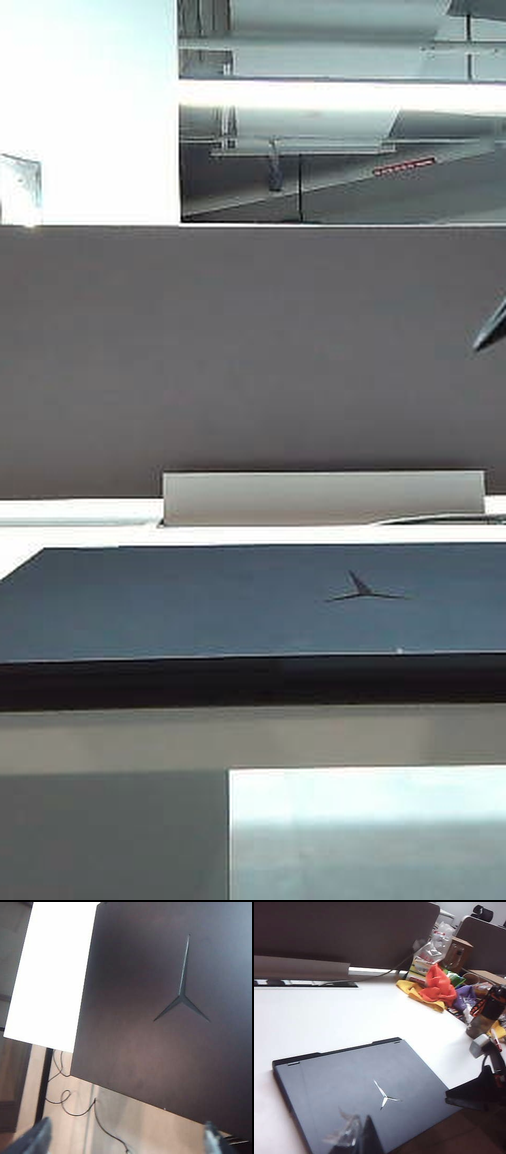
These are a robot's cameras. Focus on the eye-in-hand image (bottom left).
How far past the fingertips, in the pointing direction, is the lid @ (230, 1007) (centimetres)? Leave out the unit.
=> 9.4
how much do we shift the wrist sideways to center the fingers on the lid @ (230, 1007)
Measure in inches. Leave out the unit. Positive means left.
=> -2.6
